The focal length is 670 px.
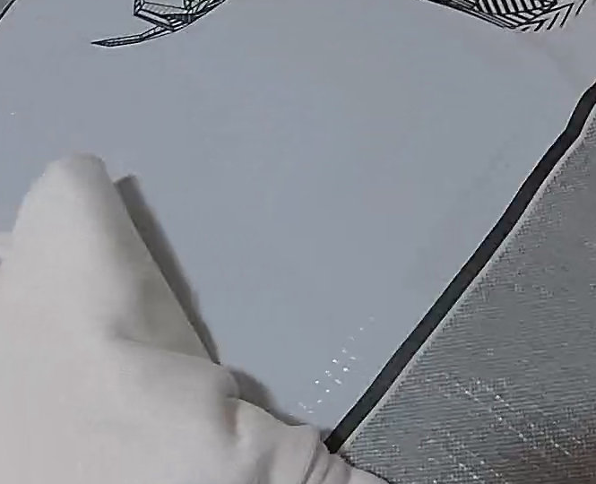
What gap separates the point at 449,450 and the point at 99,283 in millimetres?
117

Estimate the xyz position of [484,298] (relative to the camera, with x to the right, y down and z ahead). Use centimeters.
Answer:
(5.4, 1.5, 18.8)

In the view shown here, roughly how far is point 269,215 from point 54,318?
3.15 inches

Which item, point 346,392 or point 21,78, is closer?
point 346,392

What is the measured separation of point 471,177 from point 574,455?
89 mm

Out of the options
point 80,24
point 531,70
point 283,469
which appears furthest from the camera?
point 80,24

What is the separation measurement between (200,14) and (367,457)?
208 mm

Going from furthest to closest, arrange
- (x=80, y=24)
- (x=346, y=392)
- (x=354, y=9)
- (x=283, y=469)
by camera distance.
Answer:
(x=80, y=24), (x=354, y=9), (x=346, y=392), (x=283, y=469)

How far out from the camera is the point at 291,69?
25.5cm

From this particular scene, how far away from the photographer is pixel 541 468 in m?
0.161

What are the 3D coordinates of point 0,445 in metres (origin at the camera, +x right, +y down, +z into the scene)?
(-0.114, 0.076, 0.231)

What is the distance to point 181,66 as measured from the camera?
0.924 feet

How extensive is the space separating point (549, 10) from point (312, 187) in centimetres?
11.0

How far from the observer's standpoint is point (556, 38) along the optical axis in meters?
0.217

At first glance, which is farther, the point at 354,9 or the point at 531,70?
the point at 354,9

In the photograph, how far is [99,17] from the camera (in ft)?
1.066

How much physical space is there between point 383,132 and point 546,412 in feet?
0.351

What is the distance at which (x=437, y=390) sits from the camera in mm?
181

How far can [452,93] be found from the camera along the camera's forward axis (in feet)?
0.730

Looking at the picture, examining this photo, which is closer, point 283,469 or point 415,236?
point 283,469

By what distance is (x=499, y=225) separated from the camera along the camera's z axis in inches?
7.71

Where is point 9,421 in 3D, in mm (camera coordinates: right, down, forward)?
(-110, 66, 233)

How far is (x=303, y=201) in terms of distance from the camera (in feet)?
0.744
